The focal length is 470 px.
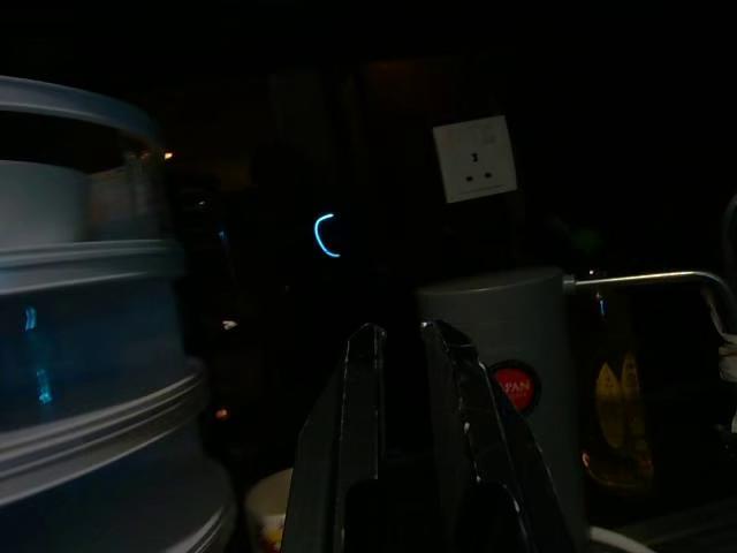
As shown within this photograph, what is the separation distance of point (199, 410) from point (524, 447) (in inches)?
12.19

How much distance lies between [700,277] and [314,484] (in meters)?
0.381

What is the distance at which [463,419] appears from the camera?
7.4 centimetres

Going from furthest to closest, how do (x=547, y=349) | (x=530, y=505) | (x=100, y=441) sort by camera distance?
(x=547, y=349), (x=100, y=441), (x=530, y=505)

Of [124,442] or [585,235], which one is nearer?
[124,442]

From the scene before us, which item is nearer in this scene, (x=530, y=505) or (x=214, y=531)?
(x=530, y=505)

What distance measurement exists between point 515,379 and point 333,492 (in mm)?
329

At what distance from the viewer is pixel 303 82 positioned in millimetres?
483

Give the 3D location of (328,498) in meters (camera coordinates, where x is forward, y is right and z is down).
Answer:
(0.064, -0.006, 0.031)

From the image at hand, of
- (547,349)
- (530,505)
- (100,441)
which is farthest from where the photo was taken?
(547,349)

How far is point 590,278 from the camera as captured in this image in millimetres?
385

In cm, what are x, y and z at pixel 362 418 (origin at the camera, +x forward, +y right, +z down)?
(7.4, -0.2, 2.3)

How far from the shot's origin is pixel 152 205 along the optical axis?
356 millimetres

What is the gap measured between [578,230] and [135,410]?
42.4 cm

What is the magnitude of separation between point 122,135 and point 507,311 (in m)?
0.317

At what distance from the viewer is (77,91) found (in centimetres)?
28.3

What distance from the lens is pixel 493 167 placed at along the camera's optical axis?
505 mm

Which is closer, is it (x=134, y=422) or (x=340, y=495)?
(x=340, y=495)

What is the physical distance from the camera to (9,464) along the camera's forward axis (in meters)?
0.230

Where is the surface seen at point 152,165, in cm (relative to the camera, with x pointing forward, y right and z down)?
(35.9, -16.9, -8.4)

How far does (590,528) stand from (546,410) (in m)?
0.140

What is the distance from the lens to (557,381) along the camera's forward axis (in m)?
0.374

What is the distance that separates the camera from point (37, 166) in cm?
28.8
